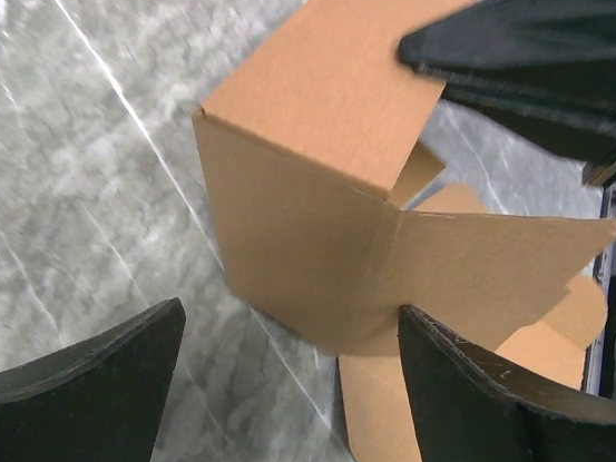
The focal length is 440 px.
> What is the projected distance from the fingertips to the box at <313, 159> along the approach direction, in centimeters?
Estimated 1.3 centimeters.
